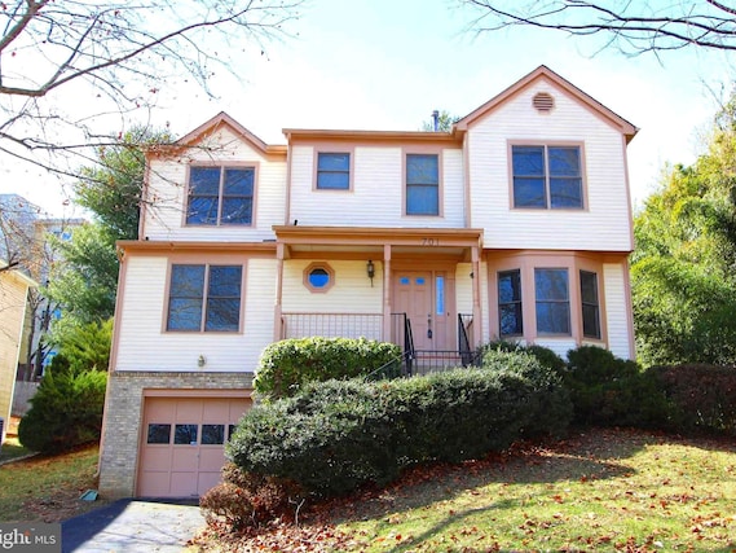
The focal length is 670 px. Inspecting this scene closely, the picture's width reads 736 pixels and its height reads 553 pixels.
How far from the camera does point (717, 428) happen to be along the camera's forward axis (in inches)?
496

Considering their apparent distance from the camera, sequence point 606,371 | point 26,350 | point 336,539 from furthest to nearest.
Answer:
1. point 26,350
2. point 606,371
3. point 336,539

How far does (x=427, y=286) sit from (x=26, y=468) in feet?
35.1

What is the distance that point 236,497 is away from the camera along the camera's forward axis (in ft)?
32.2

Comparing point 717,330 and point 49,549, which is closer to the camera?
point 49,549

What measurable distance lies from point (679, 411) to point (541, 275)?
3.97 metres

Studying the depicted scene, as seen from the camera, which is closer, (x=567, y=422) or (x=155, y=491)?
(x=567, y=422)

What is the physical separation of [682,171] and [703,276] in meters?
9.88

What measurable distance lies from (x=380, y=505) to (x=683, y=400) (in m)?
6.49

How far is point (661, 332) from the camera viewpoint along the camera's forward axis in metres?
17.6

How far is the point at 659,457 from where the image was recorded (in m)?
10.5

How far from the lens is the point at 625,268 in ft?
49.5

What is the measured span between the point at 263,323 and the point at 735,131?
44.4 ft

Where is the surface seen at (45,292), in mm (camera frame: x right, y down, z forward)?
(-12154, 586, 25670)

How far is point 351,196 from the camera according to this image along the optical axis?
15.6 m

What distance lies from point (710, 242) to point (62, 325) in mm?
21779

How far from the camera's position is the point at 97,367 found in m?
19.4

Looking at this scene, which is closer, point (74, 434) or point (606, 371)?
point (606, 371)

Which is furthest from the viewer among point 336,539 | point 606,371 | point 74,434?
point 74,434

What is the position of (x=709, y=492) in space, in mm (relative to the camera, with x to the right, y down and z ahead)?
(4412, 2791, 8560)

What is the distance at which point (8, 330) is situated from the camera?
23.2 meters

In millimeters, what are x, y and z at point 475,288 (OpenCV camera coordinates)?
(2252, 244, 14016)

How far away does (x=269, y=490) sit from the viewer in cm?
1019
